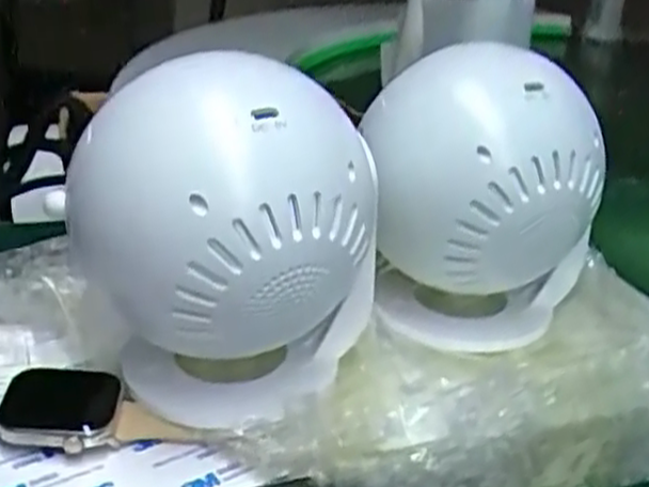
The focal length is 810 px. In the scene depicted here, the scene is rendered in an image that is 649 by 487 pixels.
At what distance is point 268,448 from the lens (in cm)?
27.4

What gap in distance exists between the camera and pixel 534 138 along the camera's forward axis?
308 mm

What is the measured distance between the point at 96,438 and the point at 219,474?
1.77 inches

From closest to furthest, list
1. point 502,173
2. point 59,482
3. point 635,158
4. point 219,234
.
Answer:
point 219,234 < point 59,482 < point 502,173 < point 635,158

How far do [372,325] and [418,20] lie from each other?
11.11 inches

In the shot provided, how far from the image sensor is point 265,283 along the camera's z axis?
0.250 m

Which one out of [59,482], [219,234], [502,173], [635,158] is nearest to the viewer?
[219,234]

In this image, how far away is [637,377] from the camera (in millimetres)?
322

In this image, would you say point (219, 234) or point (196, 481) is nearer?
point (219, 234)

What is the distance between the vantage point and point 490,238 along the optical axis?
1.031 feet

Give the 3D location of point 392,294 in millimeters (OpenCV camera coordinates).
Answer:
(32, 24, 386)

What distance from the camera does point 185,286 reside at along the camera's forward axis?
0.821 feet

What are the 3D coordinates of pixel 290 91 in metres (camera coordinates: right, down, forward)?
(-0.013, -0.057, 0.304)

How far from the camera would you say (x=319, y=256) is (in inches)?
10.23

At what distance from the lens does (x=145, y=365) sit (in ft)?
1.018

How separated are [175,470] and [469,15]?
33.9cm

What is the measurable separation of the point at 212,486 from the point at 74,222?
109mm

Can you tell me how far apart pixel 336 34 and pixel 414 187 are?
0.988m

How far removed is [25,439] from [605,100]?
62.34 inches

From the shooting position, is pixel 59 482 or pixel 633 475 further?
pixel 633 475

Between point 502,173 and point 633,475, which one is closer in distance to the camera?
point 502,173

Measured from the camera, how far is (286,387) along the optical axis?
304 mm

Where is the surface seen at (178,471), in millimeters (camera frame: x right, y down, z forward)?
(-51, 80, 281)
